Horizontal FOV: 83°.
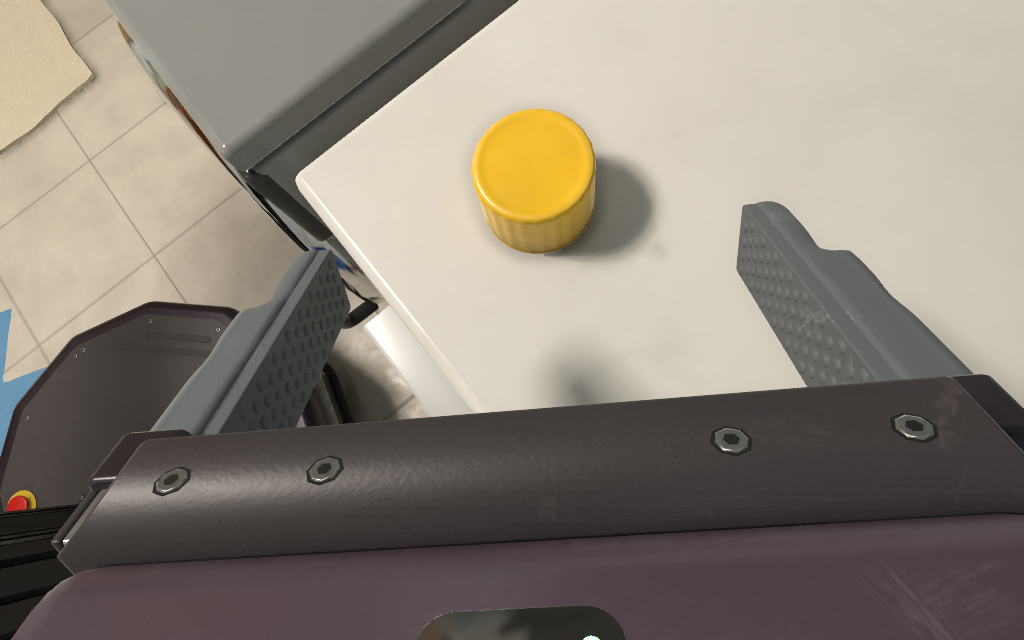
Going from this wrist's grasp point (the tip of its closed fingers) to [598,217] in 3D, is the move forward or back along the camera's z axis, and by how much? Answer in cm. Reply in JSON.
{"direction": "forward", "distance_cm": 9.3}

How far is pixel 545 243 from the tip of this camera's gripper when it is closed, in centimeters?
8.3

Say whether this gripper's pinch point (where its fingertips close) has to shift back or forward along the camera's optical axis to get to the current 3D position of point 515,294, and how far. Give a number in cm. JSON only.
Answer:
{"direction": "forward", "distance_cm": 8.9}

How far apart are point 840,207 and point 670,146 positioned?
2.97 inches

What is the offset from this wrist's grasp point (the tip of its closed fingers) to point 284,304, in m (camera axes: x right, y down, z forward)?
(-0.060, 0.013, -0.024)

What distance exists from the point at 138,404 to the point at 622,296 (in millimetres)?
904

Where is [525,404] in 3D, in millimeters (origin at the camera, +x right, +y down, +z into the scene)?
(6, 35, 241)

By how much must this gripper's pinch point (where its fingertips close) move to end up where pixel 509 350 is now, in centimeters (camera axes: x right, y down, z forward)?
(-0.7, 3.0, 8.4)

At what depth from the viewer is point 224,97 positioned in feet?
0.953

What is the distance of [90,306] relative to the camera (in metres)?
1.229

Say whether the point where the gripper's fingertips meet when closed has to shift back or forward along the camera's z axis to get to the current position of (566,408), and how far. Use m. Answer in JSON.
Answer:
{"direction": "back", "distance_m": 0.085}

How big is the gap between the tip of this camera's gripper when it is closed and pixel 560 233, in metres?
0.078

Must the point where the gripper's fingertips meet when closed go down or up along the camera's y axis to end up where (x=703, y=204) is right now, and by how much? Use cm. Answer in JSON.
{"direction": "up", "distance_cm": 3.3}

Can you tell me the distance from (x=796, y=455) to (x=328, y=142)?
0.312 m

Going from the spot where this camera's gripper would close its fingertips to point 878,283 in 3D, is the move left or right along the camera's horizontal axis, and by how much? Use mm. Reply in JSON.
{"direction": "right", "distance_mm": 66}

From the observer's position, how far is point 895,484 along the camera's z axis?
62 mm

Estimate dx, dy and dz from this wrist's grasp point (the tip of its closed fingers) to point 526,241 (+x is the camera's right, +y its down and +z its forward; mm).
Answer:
(0, -15, 78)

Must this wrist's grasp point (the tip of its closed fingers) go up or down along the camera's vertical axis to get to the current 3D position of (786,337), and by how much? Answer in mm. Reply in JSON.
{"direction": "down", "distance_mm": 21}

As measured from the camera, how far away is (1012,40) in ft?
0.831

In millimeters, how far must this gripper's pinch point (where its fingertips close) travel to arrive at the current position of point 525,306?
88
